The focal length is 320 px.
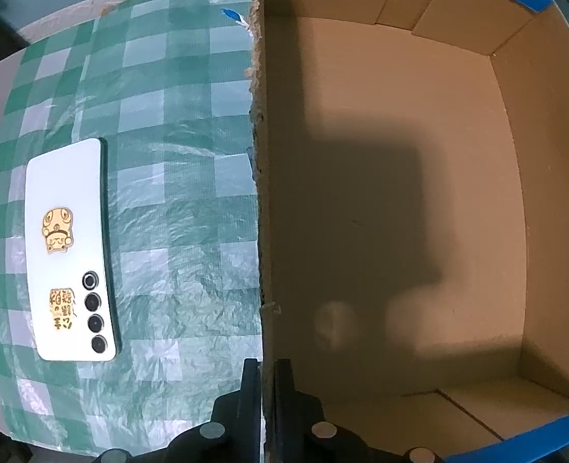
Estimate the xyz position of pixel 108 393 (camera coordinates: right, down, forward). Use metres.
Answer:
(-0.128, 0.113, 0.182)

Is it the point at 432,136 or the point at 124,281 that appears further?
the point at 432,136

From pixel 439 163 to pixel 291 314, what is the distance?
15.5cm

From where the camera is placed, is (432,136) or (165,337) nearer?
(165,337)

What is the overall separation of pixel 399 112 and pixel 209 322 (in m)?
0.203

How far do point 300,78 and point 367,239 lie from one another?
0.408 ft

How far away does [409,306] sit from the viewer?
0.203 meters

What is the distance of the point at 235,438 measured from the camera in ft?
0.234

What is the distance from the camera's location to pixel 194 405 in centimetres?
18.6

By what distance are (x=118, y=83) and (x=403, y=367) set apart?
0.989ft

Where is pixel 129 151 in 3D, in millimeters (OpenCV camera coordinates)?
(-107, -61, 203)

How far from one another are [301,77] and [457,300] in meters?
0.197

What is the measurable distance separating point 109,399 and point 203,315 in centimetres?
10.1

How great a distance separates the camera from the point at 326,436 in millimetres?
69

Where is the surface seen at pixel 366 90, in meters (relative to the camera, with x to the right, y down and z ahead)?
(0.062, -0.107, 0.218)

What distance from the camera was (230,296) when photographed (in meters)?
0.197

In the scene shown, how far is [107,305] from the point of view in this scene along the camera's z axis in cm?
18.6

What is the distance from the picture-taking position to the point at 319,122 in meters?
0.212

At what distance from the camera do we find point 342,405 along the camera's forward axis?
0.184 m

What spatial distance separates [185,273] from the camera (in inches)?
7.73
